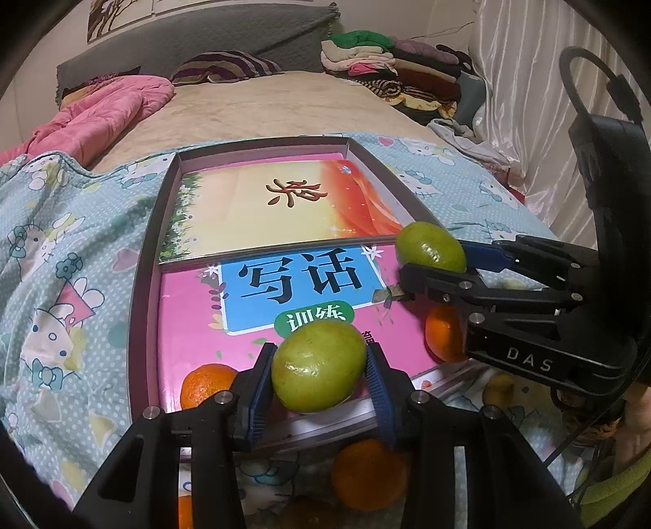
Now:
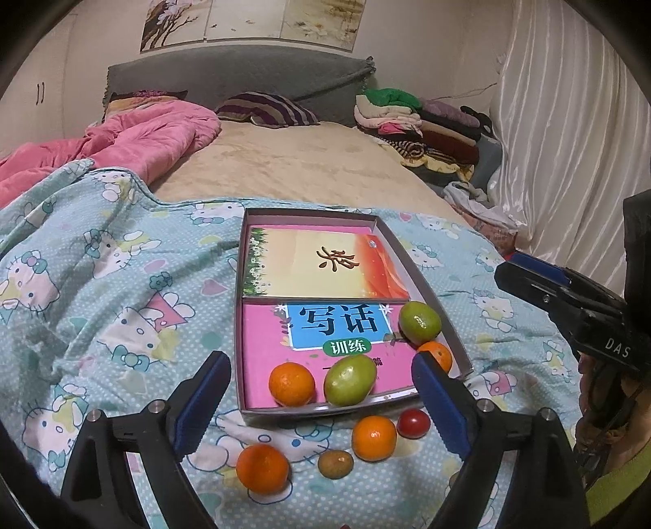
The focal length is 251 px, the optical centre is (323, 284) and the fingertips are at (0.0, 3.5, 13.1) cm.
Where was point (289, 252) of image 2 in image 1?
[227, 193]
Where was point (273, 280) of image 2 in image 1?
[202, 232]
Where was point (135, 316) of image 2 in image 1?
[46, 318]
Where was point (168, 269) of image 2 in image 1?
[76, 248]
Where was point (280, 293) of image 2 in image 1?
[211, 250]
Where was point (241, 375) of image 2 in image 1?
[153, 384]
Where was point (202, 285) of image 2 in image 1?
[114, 259]
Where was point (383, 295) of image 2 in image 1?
[366, 232]
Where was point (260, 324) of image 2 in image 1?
[183, 300]
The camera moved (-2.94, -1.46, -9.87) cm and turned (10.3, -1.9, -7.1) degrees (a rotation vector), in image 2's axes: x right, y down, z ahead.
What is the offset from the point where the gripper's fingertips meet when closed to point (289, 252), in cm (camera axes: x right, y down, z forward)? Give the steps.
In image 1: (227, 193)
Lens distortion: too large to triangulate
Depth by eye ~ 32.9 cm
Right of the camera ~ -4.6 cm
Down from the camera ~ -4.3 cm
From the fingertips = (right, down, depth) - fingertips = (-4.6, -4.3, 32.9) - (0.0, 3.5, 13.1) = (-4.6, -7.8, 19.8) cm
Between the fingers? no
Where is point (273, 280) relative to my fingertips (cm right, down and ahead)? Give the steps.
In image 1: (202, 232)
Lens distortion: too large to triangulate
Depth by eye ~ 28.7 cm
Right of the camera = (x - centre x) * depth / focal length = (273 - 323) * 28.7 / 251 = -5.7 cm
Down from the camera = (y - centre y) * depth / focal length = (280 - 284) * 28.7 / 251 = -0.5 cm
From the fingertips = (right, down, depth) - fingertips = (-5.7, -0.5, 28.7) - (0.0, 3.5, 13.1) = (-5.7, -4.0, 15.6) cm
Between the fingers? no
